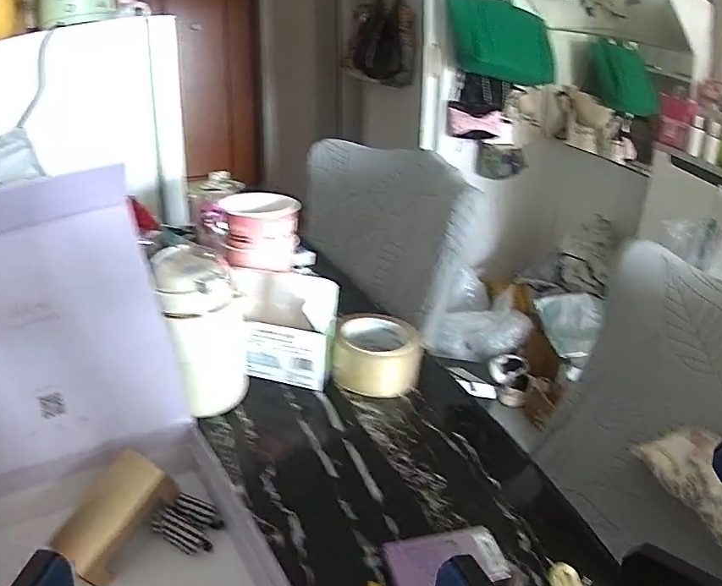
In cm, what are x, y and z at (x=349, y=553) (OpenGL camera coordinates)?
(-0.4, -19.9, -36.5)

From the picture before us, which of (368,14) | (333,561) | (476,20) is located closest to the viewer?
(333,561)

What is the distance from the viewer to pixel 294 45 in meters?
3.20

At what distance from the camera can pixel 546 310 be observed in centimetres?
188.3

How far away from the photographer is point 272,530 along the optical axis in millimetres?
377

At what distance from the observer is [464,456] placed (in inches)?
19.16

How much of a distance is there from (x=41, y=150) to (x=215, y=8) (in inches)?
126.20

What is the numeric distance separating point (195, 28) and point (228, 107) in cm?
69.3

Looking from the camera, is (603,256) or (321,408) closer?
(321,408)

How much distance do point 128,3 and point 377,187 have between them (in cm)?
67.5

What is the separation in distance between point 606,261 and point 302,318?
1.75m

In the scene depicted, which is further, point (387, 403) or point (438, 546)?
point (387, 403)

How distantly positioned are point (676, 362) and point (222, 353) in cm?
50.7

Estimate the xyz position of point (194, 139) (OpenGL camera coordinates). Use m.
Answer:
(-1.196, 1.221, -3.717)

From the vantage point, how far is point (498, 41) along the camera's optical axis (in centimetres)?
172.8

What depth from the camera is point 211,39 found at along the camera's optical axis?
3.48 metres

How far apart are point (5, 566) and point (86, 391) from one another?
6.40 inches

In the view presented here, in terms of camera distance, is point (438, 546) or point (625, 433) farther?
point (625, 433)

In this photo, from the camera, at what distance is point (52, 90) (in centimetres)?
80.3

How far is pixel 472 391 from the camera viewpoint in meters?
1.65

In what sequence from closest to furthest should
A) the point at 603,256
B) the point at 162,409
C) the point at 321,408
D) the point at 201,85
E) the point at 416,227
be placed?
1. the point at 162,409
2. the point at 321,408
3. the point at 416,227
4. the point at 603,256
5. the point at 201,85

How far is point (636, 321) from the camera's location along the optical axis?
570mm

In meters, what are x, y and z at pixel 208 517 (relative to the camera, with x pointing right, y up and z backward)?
(-0.114, -0.171, -0.358)
